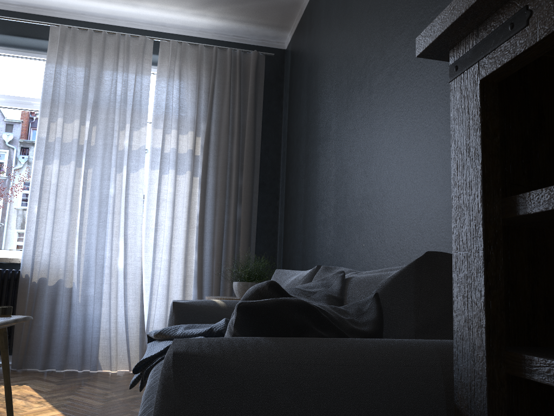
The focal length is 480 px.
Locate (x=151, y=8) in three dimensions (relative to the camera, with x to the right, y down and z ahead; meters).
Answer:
(-1.07, -1.77, 4.10)

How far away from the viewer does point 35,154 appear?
151 inches

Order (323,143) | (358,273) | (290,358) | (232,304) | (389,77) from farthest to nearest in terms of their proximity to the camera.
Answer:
(323,143), (232,304), (389,77), (358,273), (290,358)

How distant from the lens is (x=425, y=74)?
6.04 feet

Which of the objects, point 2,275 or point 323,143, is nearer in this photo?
point 323,143

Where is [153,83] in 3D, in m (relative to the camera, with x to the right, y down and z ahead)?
(-1.16, -1.24, 4.51)

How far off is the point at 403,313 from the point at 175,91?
3442mm

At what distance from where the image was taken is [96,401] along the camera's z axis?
2.77 metres

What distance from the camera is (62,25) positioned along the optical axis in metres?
3.98

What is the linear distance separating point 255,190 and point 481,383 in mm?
3529

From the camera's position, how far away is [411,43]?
198 centimetres

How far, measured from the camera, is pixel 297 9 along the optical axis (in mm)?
4028

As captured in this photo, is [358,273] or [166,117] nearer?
[358,273]

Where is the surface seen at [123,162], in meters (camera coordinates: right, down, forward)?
(-1.26, -0.44, 3.93)

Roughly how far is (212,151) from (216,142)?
0.29ft

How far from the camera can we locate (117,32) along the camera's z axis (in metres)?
4.10

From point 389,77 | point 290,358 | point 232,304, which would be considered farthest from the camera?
point 232,304

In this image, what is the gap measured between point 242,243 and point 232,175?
0.59m

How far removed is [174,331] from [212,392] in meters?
1.72

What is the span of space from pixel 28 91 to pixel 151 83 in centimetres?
106

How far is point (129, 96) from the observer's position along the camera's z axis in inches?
161

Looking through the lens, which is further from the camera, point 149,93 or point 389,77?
point 149,93

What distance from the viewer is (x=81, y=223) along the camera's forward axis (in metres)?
3.79
